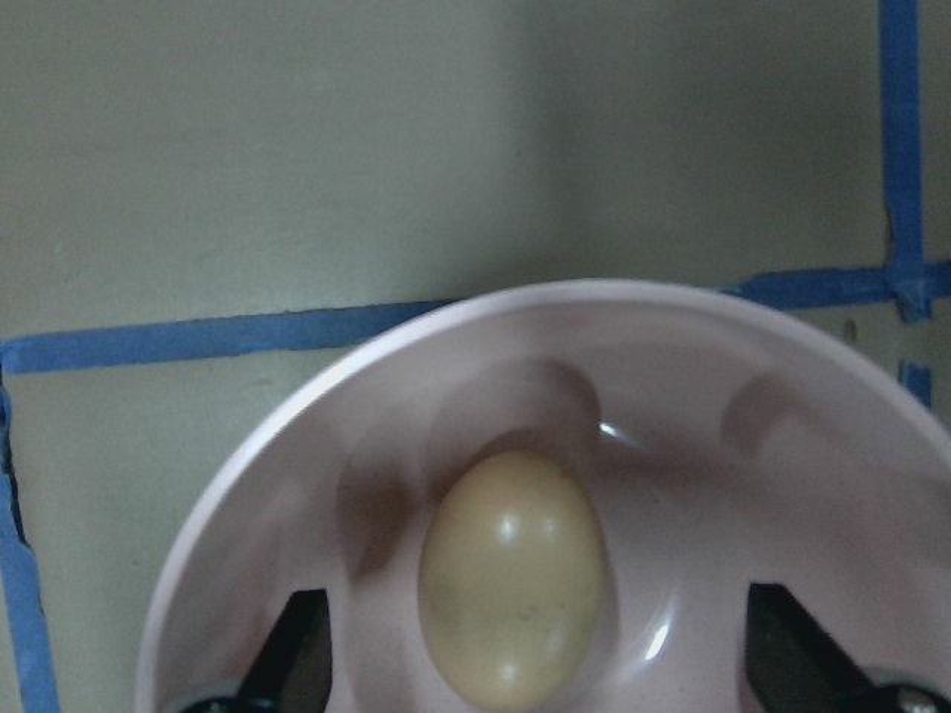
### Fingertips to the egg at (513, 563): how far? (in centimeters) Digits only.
2.1

